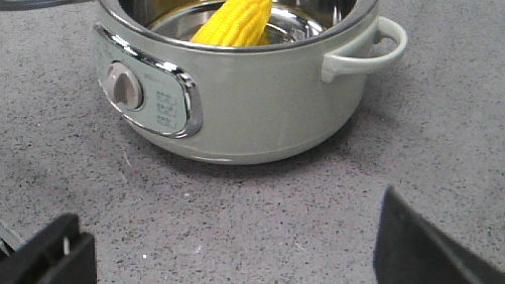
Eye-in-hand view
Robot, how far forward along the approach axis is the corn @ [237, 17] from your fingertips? About 343 millimetres.
